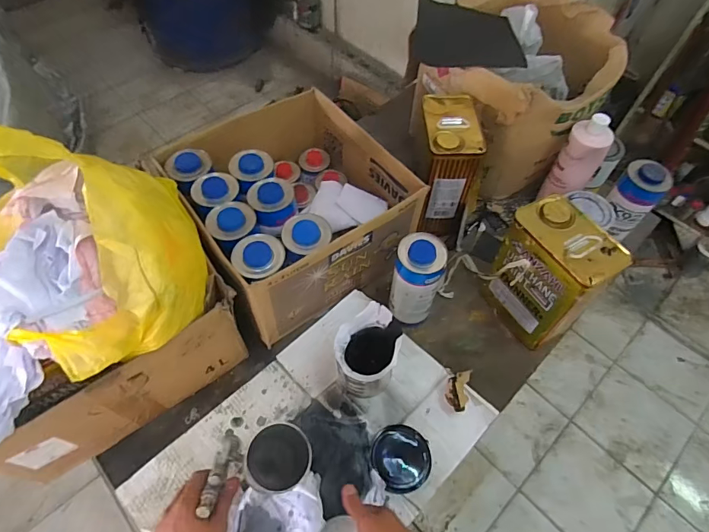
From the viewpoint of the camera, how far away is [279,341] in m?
0.809

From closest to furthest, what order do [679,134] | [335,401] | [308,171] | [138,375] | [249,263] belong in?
[138,375]
[249,263]
[335,401]
[308,171]
[679,134]

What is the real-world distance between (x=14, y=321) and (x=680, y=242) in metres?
2.168

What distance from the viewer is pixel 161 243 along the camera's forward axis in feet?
1.802

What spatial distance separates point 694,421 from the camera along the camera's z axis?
141.5 centimetres

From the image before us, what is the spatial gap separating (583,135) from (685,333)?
1.294 m

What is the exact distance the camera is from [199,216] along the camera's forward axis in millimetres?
719

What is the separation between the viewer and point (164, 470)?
0.677 metres

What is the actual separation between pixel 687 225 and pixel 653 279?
11.36 inches

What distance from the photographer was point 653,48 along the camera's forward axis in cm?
161.9

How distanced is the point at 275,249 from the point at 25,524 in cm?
120.7

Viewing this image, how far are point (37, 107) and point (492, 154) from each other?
68.03 inches

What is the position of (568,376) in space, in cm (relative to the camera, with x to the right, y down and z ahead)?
(75.4, 39.0, 150.6)

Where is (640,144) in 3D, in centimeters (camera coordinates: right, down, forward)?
(101.7, -43.2, 152.1)

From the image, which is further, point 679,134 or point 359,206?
point 679,134

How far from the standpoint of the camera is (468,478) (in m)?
1.329

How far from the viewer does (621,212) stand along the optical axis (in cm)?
84.0

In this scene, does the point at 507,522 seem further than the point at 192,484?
Yes

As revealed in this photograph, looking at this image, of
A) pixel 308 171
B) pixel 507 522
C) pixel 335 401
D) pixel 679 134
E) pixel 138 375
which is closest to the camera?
pixel 138 375

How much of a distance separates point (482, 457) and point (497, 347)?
2.306 feet

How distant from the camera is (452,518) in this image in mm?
1305

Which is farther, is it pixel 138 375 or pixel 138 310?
pixel 138 375

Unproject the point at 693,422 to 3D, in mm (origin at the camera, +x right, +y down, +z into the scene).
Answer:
(1123, 518, 1416)
